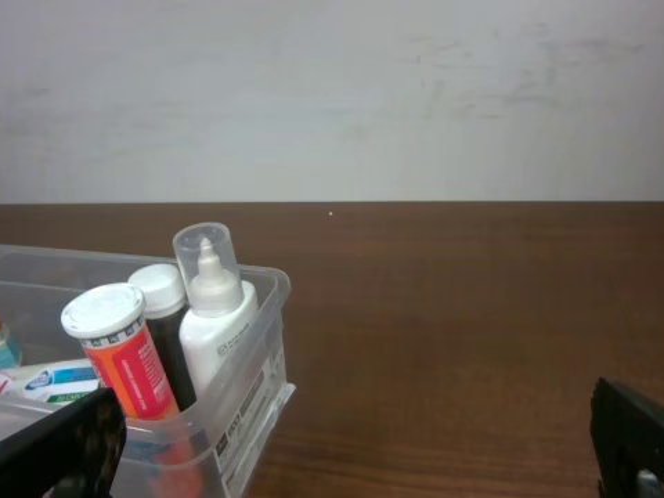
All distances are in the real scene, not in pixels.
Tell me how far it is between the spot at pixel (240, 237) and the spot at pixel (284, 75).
217 millimetres
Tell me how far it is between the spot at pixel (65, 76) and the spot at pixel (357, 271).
503 millimetres
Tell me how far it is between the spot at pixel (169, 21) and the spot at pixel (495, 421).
581 millimetres
